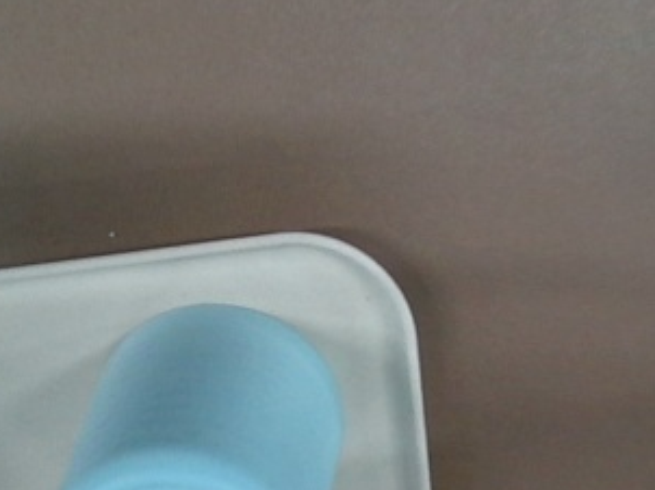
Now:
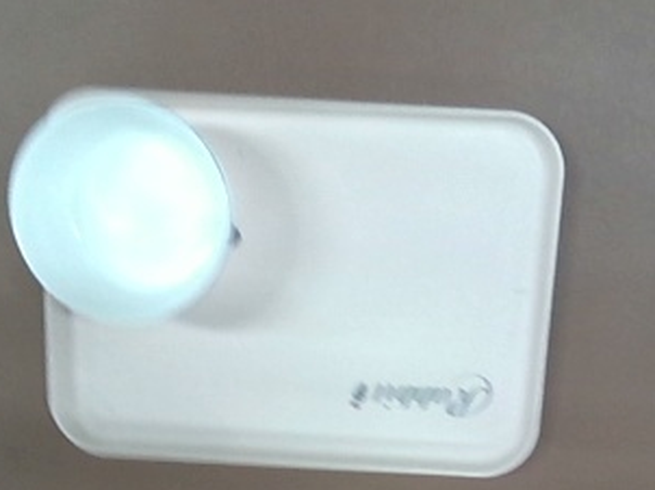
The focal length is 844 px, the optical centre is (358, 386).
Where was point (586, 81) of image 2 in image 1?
[430, 135]
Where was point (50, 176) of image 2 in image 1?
out of view
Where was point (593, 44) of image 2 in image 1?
[429, 58]
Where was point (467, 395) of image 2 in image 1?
out of view
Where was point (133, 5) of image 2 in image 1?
out of view
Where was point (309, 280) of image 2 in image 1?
out of view
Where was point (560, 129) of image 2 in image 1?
[396, 237]
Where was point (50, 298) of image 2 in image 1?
out of view
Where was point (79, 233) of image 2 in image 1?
out of view
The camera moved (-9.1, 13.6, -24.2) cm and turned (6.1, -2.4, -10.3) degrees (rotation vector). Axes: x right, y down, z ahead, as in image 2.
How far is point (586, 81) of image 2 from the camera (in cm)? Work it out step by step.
In image 1: (430, 135)
Lens distortion: small
With the camera's turn undone = (430, 135) rotated by (-6.1, 2.4, 10.3) degrees = (498, 248)
Parallax in y = 248 - 81 = 167 px
Pixels from centre = 248 - 386 = -138 px
Depth = (focal length * move down - pixels from centre * move ahead) / parallax = (844 * 13.6 - (-138) * (-24.2)) / 167 = (11478.4 - 3339.6) / 167 = 8138.8 / 167 = 48.7 cm
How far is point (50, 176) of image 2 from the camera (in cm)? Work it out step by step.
In image 1: out of view, so can't triangulate
Depth ~ 46.5 cm
